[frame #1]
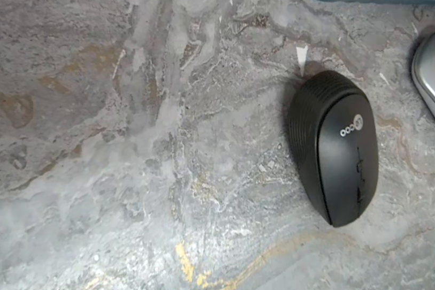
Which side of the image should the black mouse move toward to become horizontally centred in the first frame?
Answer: left
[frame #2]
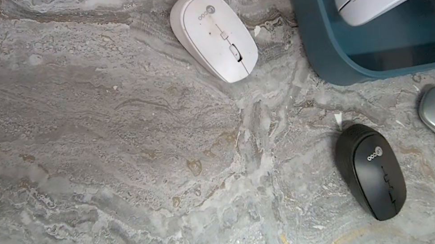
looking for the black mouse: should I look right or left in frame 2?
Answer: right
